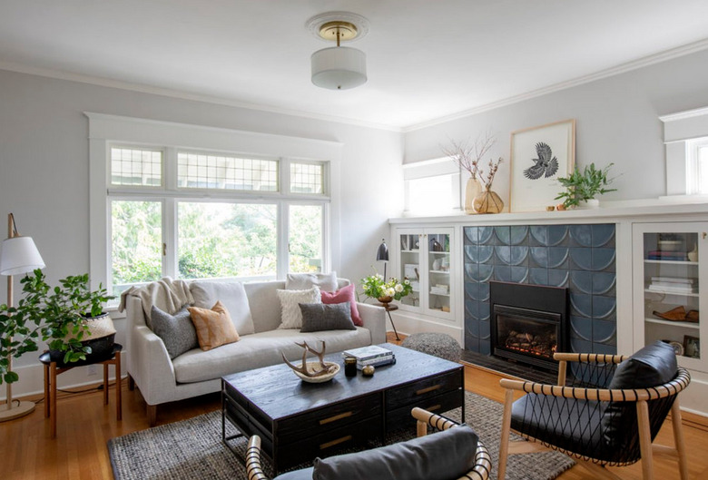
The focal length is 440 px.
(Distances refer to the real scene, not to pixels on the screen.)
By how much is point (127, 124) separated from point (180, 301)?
1.65 metres

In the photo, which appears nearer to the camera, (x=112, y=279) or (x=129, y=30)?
(x=129, y=30)

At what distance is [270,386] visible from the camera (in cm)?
250

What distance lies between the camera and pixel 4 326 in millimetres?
2627

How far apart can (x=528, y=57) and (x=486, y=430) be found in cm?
274

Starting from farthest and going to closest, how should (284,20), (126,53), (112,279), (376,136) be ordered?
(376,136) > (112,279) > (126,53) > (284,20)

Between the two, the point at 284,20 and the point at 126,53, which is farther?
the point at 126,53

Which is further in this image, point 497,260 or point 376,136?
point 376,136

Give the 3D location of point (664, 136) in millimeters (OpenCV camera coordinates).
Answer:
(2416, -804, 3406)

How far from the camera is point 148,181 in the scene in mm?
4062

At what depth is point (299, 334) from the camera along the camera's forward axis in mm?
3744

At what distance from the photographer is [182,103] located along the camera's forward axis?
164 inches

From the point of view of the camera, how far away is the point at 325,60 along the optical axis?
9.20 ft

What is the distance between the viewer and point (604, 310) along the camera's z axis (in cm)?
349

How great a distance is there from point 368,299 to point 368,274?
0.31 m

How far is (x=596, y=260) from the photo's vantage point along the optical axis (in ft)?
11.6

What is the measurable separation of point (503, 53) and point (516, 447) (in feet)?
8.91

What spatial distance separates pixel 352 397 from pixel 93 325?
1.91 m

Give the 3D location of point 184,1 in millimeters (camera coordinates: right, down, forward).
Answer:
(-966, -1363, 2502)

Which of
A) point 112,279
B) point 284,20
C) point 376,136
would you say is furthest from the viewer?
point 376,136

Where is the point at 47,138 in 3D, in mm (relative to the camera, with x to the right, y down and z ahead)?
(-2480, -823, 3549)

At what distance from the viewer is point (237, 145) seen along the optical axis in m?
4.44

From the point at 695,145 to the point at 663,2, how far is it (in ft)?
4.20
